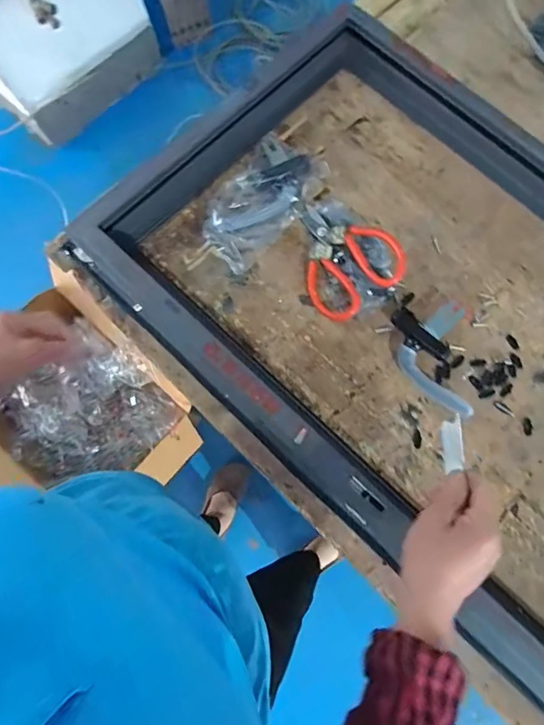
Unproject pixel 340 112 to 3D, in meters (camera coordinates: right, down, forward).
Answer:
(0.106, -0.384, 0.645)

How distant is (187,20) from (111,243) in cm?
147.3

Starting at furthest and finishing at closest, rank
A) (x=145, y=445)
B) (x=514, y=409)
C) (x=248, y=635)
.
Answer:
1. (x=145, y=445)
2. (x=514, y=409)
3. (x=248, y=635)

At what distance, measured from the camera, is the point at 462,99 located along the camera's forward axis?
0.594m

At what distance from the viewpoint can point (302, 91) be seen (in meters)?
0.656

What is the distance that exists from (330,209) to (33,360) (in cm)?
40.4

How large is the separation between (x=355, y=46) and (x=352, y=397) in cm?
52.1

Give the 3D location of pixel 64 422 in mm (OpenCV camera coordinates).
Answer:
(-529, 147, 1247)

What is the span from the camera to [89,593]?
0.900 feet

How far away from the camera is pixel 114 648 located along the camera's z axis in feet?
0.853

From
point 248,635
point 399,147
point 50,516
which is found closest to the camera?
point 50,516

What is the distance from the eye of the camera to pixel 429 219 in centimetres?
61.0

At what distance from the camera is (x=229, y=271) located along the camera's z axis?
620 mm

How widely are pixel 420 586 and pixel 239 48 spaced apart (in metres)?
1.848

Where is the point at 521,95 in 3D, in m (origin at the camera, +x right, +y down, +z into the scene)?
(0.404, -0.433, 0.651)

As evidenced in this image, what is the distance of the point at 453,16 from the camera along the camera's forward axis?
2.177ft

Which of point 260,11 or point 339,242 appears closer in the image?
point 339,242

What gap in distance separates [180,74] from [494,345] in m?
1.636

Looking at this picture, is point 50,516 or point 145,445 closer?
point 50,516

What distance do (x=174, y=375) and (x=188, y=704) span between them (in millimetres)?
376

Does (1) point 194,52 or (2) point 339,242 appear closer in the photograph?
(2) point 339,242

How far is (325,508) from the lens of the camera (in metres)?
0.556

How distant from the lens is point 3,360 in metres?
0.453
